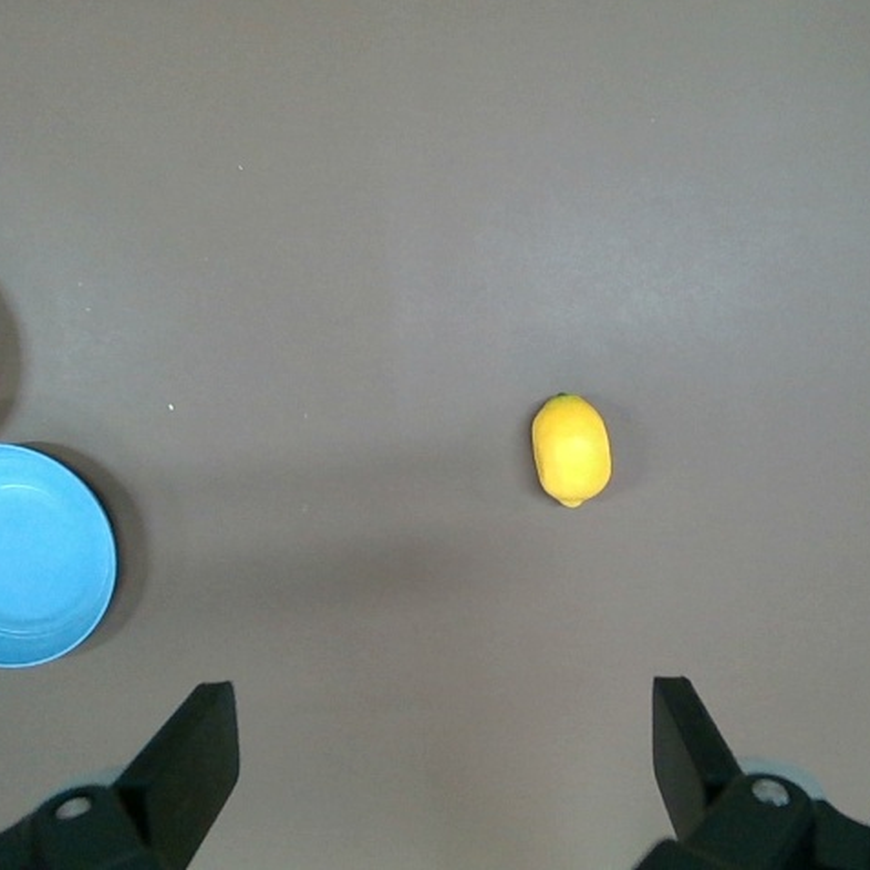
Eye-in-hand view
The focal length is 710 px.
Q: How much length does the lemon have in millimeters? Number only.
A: 89
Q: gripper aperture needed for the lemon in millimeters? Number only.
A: 58
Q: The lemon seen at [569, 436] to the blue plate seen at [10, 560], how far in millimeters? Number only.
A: 506
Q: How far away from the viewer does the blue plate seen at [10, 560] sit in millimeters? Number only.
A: 622
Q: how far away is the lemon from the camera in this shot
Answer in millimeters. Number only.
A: 554
